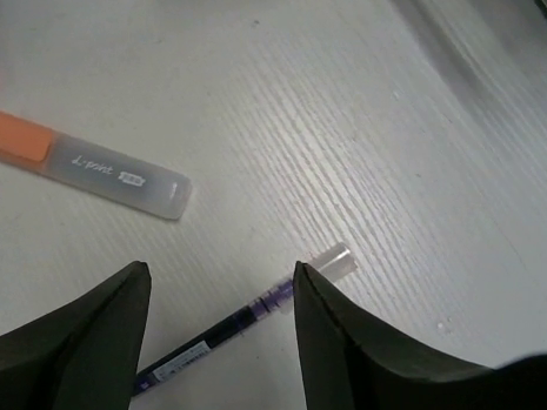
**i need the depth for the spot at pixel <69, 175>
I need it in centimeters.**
22.8cm

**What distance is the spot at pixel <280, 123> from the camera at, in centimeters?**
24.3cm

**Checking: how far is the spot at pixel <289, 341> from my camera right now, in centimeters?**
22.8cm

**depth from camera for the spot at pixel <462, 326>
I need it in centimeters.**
23.0cm

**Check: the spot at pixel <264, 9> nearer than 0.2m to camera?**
No

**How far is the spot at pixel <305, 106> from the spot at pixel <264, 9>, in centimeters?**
5.8cm

